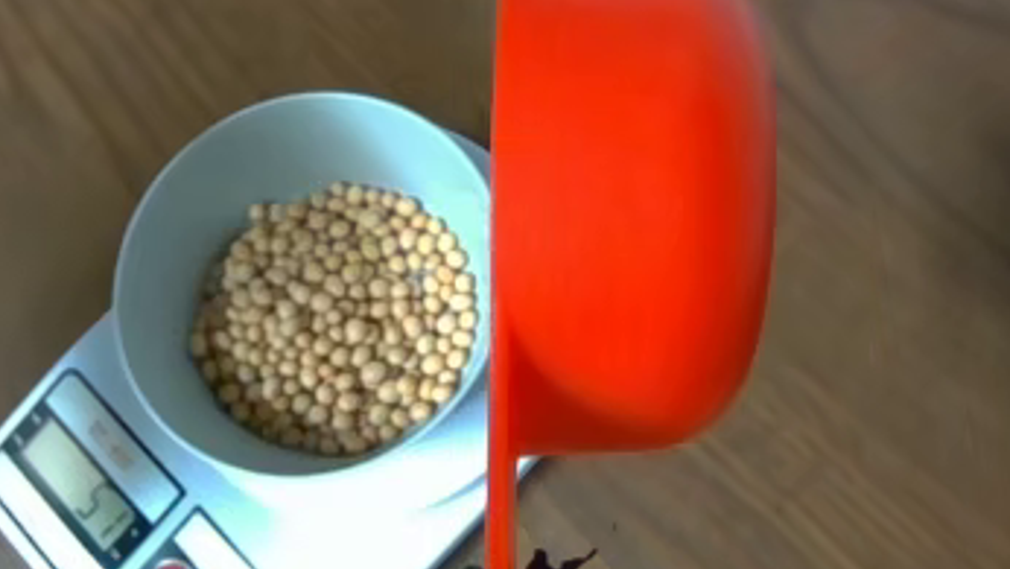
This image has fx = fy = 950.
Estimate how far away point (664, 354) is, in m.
0.098
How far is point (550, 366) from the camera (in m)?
0.098
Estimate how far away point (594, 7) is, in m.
0.102
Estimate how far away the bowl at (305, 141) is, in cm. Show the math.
Actual size ≈ 12.1 cm
Edges: (300, 94), (300, 494)
Size in the image = 494 - 94 = 400 px
Depth = focal length * actual size / size in the image = 950 * 12.1 / 400 = 28.7 cm
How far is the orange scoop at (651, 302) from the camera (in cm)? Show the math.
Actual size ≈ 2.9 cm
Edges: (495, 300), (763, 304)
Size in the image = sqrt((763 - 495)^2 + (304 - 300)^2) = 268 px
Depth = focal length * actual size / size in the image = 950 * 2.9 / 268 = 10.3 cm
